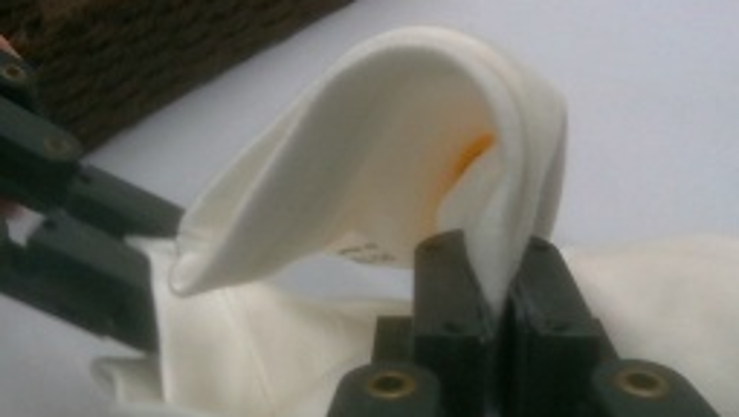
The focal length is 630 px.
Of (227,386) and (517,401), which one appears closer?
(517,401)

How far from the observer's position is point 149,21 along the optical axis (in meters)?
0.349

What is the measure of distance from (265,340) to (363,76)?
0.203 feet

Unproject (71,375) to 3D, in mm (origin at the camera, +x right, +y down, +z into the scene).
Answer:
(-113, 64, 246)

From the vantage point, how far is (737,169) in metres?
0.250

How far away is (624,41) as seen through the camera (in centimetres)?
33.5

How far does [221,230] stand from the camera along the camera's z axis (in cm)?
13.4

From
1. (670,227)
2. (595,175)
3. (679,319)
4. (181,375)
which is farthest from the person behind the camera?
(595,175)

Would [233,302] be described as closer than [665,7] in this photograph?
Yes

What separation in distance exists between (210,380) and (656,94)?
257mm

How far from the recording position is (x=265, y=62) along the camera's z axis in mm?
395

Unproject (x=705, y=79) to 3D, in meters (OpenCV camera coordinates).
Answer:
(0.165, -0.063, 0.298)

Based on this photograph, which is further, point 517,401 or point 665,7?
point 665,7

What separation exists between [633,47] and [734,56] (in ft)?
0.164

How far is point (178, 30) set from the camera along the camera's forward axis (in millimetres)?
361

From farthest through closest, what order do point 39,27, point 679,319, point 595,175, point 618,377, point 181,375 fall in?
point 39,27 > point 595,175 > point 181,375 > point 679,319 > point 618,377

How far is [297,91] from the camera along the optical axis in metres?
0.364

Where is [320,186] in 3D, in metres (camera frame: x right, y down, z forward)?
(-0.009, -0.004, 0.124)

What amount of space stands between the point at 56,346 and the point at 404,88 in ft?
0.707

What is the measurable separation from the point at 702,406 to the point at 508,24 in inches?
13.35

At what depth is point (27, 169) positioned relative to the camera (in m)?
0.152

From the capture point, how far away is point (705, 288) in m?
0.097

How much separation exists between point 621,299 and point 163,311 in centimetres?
8.8
